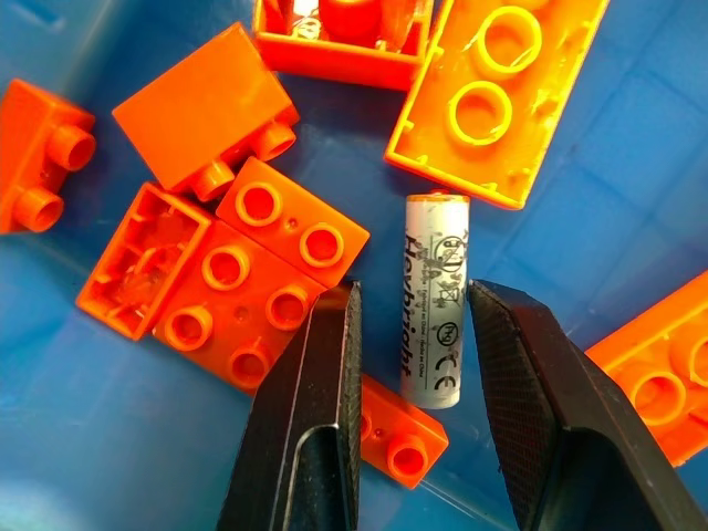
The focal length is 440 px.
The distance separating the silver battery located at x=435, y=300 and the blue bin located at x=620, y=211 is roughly 5 cm.
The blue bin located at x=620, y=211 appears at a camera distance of 11 cm.
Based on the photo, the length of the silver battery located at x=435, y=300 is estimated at 5 cm.
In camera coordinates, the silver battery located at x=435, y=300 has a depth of 10 cm.
